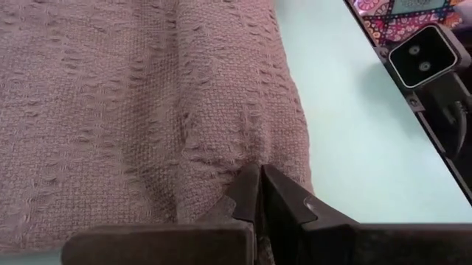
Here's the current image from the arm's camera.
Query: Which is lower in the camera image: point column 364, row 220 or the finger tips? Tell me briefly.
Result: Point column 364, row 220 is lower in the camera image.
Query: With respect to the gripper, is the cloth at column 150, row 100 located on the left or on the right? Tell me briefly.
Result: Left, judging by the image.
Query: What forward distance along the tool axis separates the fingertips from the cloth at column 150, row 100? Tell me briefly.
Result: It's 4.3 centimetres.
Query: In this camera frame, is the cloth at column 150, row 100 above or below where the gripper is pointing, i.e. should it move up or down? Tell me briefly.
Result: Up from the camera's view.
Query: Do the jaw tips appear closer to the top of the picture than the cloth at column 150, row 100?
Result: No.
